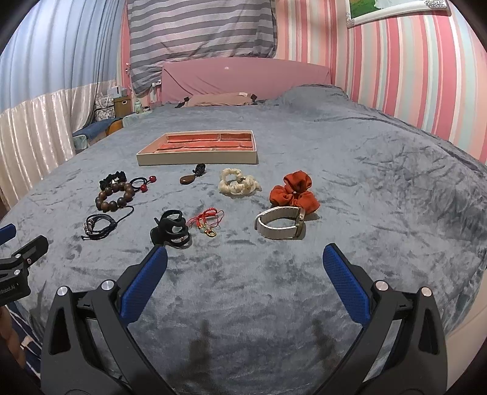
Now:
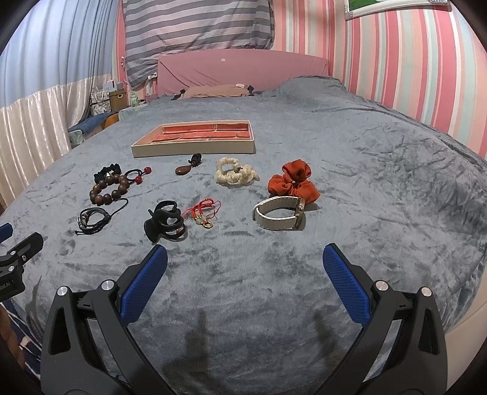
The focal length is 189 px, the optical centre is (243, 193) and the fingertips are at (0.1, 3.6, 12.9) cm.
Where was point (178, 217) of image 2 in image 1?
[183, 226]
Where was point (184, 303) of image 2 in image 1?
[189, 307]
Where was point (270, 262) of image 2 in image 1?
[271, 269]
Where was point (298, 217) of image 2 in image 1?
[298, 227]
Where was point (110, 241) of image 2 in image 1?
[117, 247]
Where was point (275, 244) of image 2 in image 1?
[275, 253]
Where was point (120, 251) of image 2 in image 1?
[126, 257]
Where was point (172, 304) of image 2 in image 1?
[177, 308]
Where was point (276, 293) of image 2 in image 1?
[276, 299]
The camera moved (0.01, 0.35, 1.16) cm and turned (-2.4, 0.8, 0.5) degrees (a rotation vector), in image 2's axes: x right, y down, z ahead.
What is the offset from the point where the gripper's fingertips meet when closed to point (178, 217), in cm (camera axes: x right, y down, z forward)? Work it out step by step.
Same point in image 1: (183, 226)
Lens distortion: small
Corrected for the turn = (183, 226) rotated by (2.4, -0.8, -0.5) degrees = (181, 219)
Shift in x = 181 - 178 = 3 px, too small to triangulate
Estimated depth ≈ 22.5 cm
Right of the camera ≈ -8.1 cm
Down from the camera ≈ 3.0 cm
Offset = (right, down, depth) - fingertips = (-8.1, 3.0, 22.5) - (0.1, 3.6, 12.9) = (-8.2, -0.6, 9.6) cm
If I closed now, would that point be between the fingertips? no
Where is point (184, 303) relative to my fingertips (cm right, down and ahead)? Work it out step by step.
Same point in image 1: (189, 307)
Lens distortion: too large to triangulate
Estimated depth ≈ 15.9 cm
Right of the camera ≈ -5.8 cm
Down from the camera ≈ 11.0 cm
Offset = (right, down, depth) - fingertips = (-5.8, 11.0, 15.9) - (0.1, 3.6, 12.9) = (-5.9, 7.4, 3.0) cm
If I closed now, would that point be between the fingertips? no
